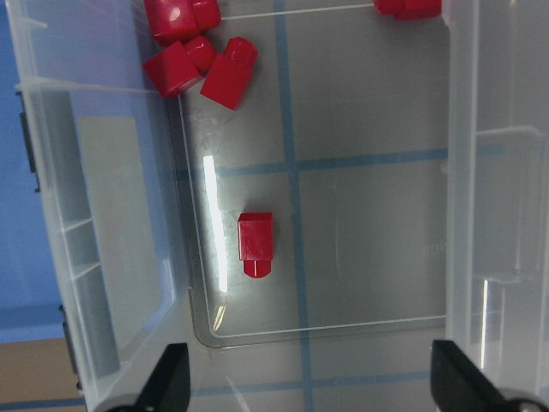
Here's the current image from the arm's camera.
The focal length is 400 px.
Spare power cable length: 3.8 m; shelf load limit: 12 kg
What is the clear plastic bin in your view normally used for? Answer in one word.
Storage
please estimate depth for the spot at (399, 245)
Roughly 0.410 m.
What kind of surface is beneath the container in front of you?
It is a grey surface marked with crossing blue lines.
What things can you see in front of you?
I can see several red blocks, a clear plastic bin and the dark tips of my gripper.
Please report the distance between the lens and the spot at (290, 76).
Roughly 0.363 m.
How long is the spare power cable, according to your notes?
3.8 m
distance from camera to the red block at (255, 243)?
Roughly 0.379 m.
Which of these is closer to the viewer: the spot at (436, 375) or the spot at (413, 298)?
The spot at (436, 375).
